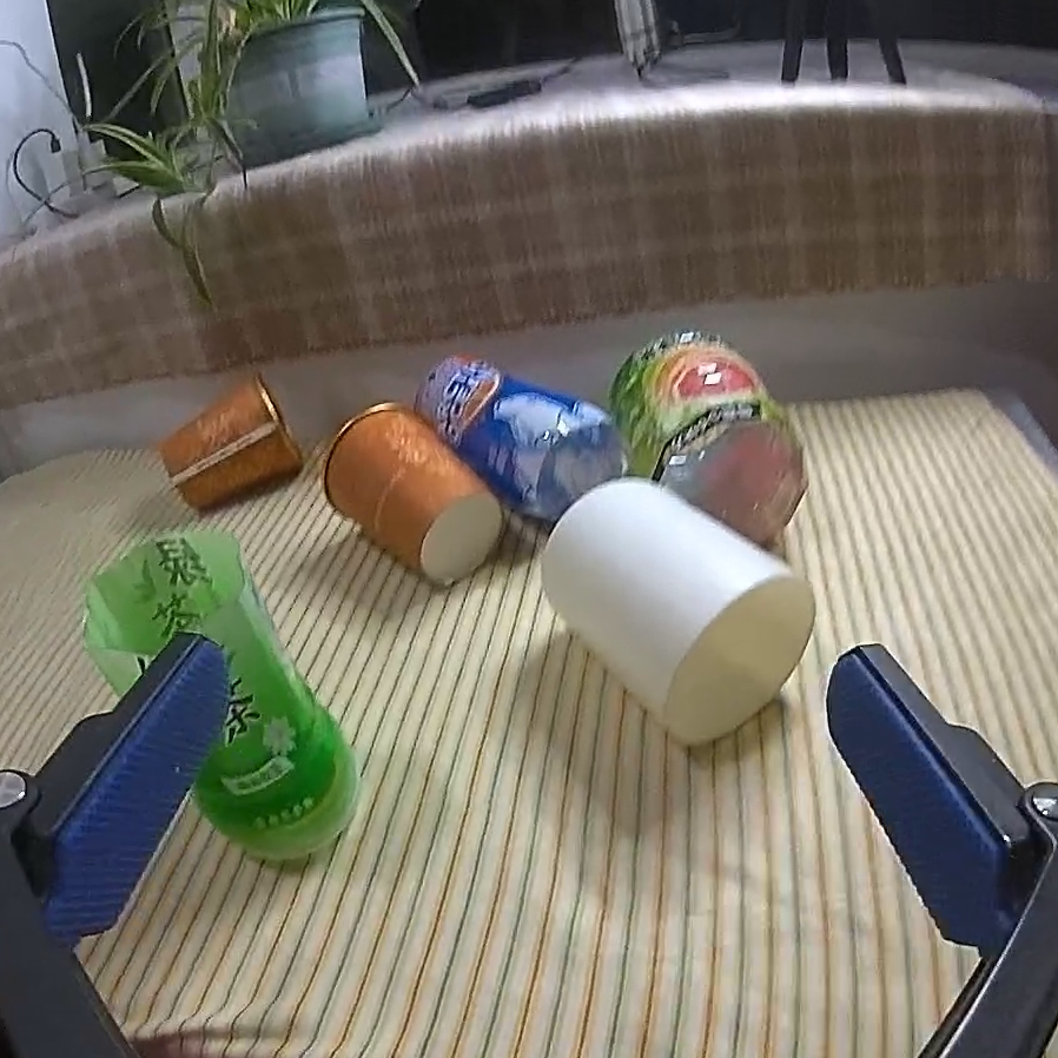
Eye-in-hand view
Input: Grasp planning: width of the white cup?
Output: 6.7 centimeters
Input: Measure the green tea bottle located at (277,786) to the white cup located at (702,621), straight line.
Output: 15.2 centimeters
